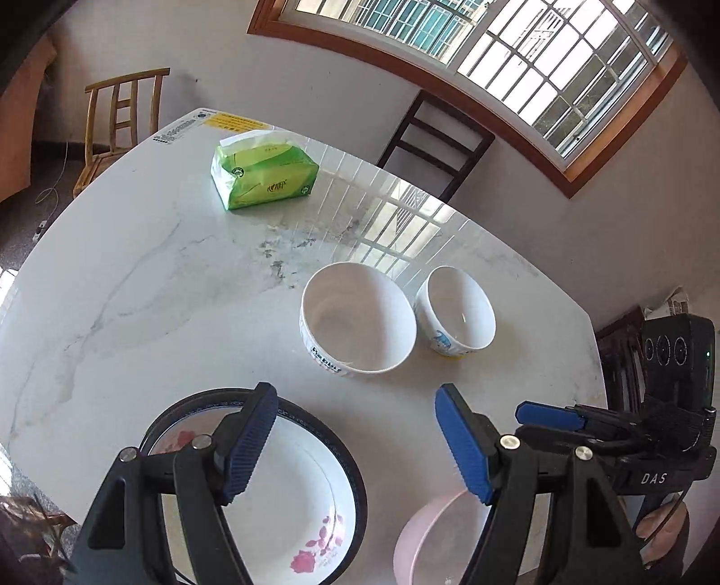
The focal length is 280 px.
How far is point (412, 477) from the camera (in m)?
0.25
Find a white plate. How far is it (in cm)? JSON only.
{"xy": [291, 524], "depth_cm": 17.5}
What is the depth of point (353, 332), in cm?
30.6
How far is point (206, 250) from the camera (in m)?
0.28
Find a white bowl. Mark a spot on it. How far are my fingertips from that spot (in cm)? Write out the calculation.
Where the fingertips would meet: pixel (354, 383), depth ≈ 13.1 cm
White bowl: pixel (358, 326), depth ≈ 30.9 cm
Forward = object depth - fingertip depth = 30.9 - 13.1 = 17.8 cm
Right of the fingertips ≈ 0.4 cm
Down from the fingertips ≈ -1.8 cm
Straight-line distance = √(forward² + right² + down²) = √(17.8² + 0.4² + (-1.8)²) = 17.9 cm
